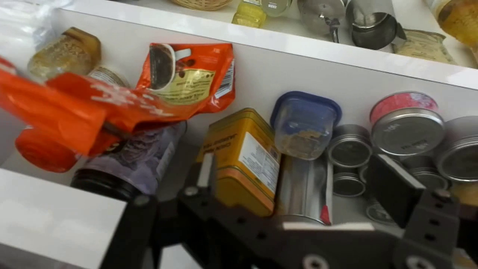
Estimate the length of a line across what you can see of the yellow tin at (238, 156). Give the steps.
Actual span ≈ 14.1 cm
Edge pixels: (220, 119), (268, 215)
Apparent span = √((268 - 220)² + (215 - 119)²) = 107 px
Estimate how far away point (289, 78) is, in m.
0.309
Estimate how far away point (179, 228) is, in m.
0.113
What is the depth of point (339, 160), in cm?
34.8
